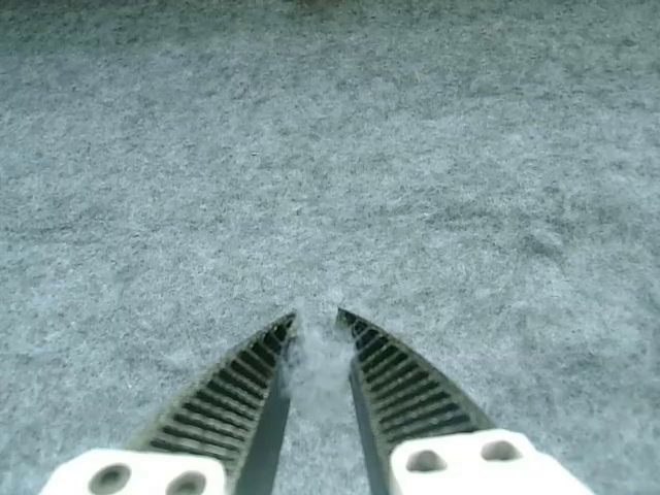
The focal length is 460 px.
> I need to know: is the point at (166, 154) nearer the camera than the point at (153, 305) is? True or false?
false
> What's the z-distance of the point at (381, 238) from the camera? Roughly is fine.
20 centimetres
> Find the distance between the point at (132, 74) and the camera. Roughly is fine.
27 centimetres
